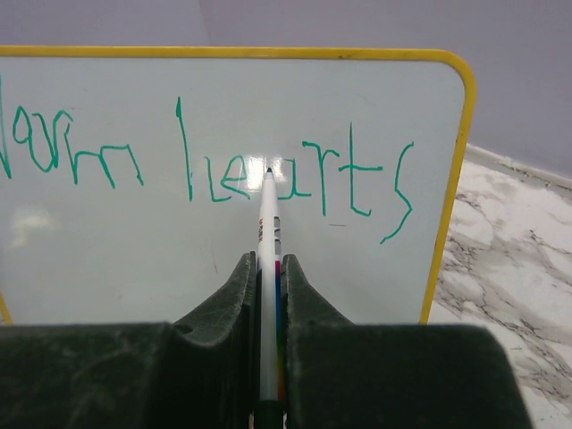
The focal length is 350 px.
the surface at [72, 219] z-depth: 9.9 inches.
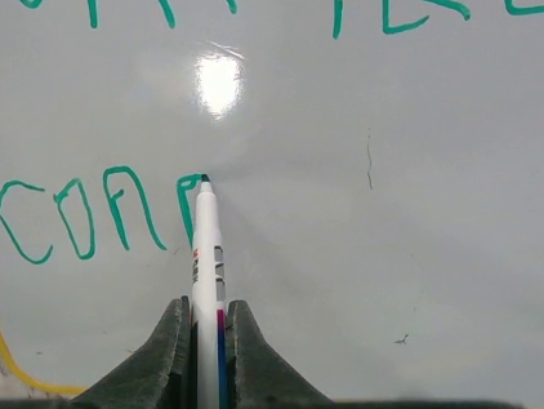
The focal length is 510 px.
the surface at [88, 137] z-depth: 7.7 inches.
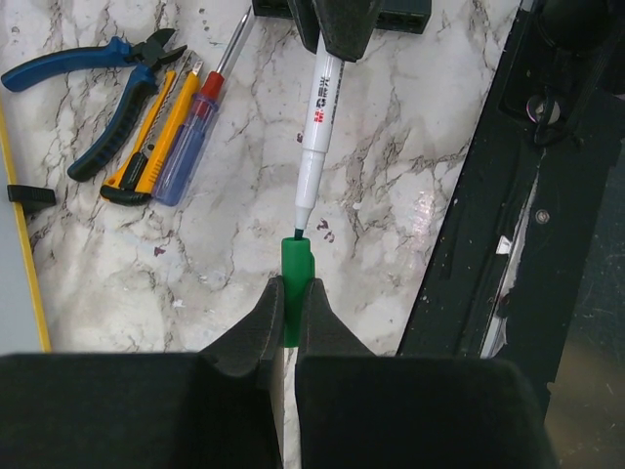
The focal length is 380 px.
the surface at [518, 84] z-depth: 13.6 inches.
